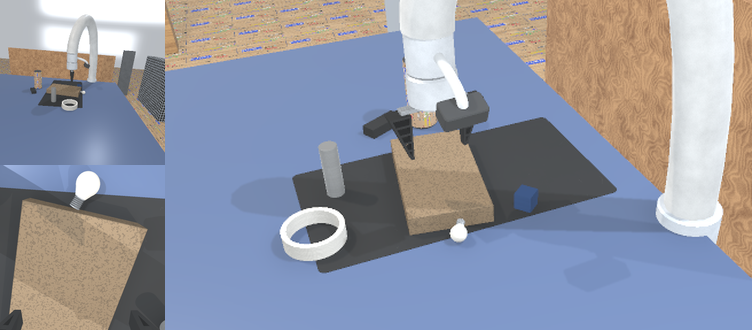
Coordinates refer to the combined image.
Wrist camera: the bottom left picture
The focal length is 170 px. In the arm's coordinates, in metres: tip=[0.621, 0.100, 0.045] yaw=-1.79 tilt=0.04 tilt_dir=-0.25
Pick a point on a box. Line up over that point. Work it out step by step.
Box: pixel (71, 266)
Where the gripper would land: (75, 271)
Gap right in the picture ≈ -0.004 m
Gap up in the picture ≈ 0.006 m
Picture right, in the arm's axes = (cos(yaw), sin(yaw)) = (cos(-1.79), sin(-1.79)) = (-0.217, -0.976)
Picture up, in the arm's axes = (-sin(yaw), cos(yaw)) = (0.976, -0.217)
Move = gap right × picture right + gap up × picture up = -0.004 × (-0.217, -0.976) + 0.006 × (0.976, -0.217) = (0.007, 0.003) m
Target = tip + move = (0.621, 0.100) + (0.007, 0.003) = (0.628, 0.103) m
Length of the move = √(0.007² + 0.003²) = 0.008 m
Already lined up (within 0.02 m)? 0.008 < 0.02, so yes
